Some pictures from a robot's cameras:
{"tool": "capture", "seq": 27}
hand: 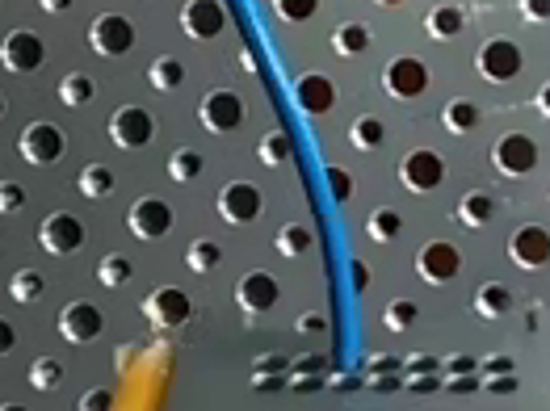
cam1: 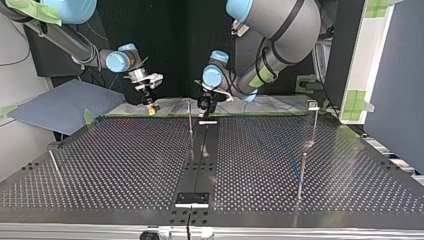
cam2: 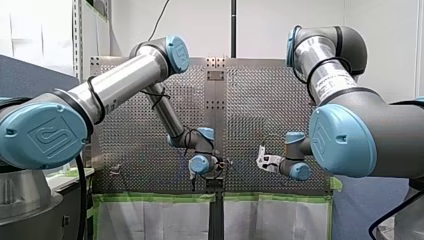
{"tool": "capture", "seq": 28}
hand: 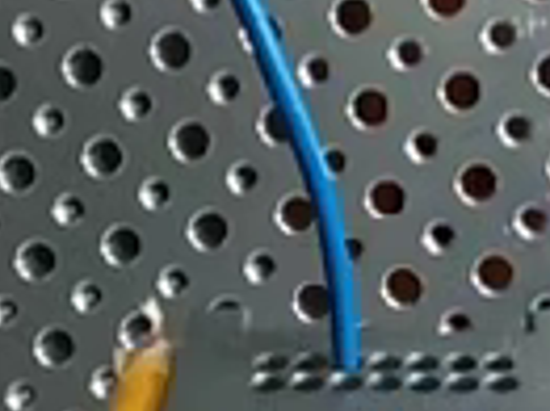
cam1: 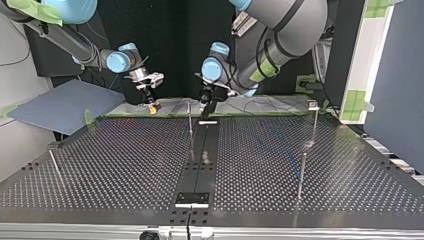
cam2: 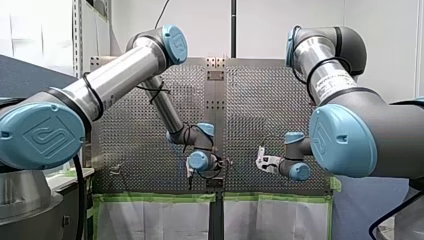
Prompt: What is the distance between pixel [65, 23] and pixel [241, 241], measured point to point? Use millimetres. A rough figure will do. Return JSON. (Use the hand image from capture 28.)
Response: {"value_mm": 61}

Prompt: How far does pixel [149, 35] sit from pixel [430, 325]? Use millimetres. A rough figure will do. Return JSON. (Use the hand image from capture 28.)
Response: {"value_mm": 88}

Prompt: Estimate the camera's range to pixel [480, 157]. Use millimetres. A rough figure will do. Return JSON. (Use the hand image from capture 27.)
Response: {"value_mm": 265}

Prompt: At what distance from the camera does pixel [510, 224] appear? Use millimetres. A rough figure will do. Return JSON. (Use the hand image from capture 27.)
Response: {"value_mm": 266}

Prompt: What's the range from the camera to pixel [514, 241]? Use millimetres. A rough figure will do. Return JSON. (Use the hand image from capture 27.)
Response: {"value_mm": 267}

